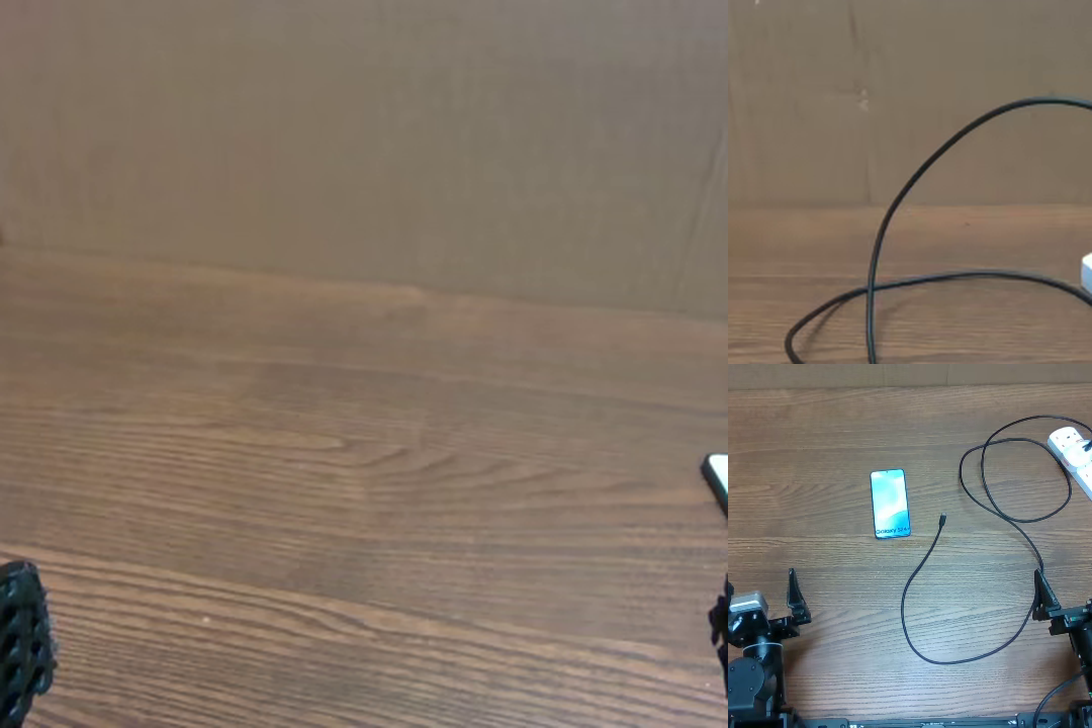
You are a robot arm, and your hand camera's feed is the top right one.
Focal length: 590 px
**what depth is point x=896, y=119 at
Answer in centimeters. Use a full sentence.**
In camera coordinates, point x=896, y=119 has a depth of 62.7 centimeters.

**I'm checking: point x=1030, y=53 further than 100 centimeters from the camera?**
no

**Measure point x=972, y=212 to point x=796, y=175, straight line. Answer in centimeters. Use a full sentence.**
The direct distance between point x=972, y=212 and point x=796, y=175 works out to 20.3 centimeters.

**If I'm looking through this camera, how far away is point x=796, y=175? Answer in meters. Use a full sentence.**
The camera sees point x=796, y=175 at a depth of 0.670 meters.

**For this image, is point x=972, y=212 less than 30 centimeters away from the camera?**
no

